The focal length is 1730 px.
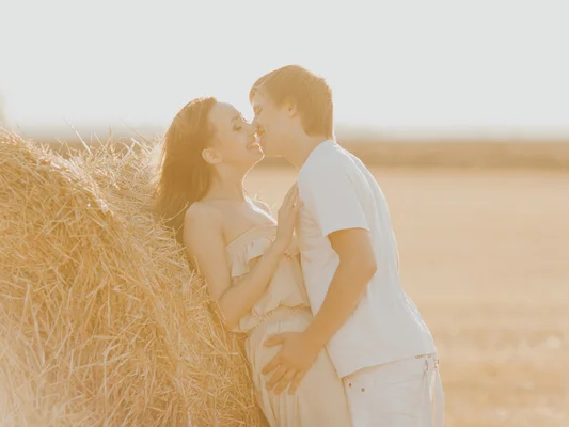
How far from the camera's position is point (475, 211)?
33448 millimetres

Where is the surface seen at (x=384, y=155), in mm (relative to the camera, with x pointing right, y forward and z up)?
(3959, 68268, 2295)

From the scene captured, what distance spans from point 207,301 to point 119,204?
1.74 feet

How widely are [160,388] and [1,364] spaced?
656mm

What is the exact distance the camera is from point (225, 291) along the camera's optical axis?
6909 mm

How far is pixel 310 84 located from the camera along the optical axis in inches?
265

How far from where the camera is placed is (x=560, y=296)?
18006 mm

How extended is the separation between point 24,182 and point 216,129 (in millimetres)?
1347

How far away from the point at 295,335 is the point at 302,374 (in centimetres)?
16

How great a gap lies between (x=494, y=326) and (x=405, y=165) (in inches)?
1841

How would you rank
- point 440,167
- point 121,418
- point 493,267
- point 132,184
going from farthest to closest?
point 440,167, point 493,267, point 132,184, point 121,418

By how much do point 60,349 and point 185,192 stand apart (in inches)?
51.1

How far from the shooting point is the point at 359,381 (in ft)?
21.3

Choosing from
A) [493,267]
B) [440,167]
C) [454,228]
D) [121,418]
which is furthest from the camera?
[440,167]

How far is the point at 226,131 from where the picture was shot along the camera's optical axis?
740 centimetres

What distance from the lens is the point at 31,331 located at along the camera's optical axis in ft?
20.7

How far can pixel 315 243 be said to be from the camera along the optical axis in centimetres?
669

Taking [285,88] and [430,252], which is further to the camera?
[430,252]

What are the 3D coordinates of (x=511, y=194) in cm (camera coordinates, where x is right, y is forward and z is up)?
(519, 3949, 43)

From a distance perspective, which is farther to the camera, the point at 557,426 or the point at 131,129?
the point at 557,426

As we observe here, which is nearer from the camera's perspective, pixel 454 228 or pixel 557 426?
pixel 557 426

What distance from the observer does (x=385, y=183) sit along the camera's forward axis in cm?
4666

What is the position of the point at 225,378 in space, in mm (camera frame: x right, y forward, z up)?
(-236, 6969, -664)
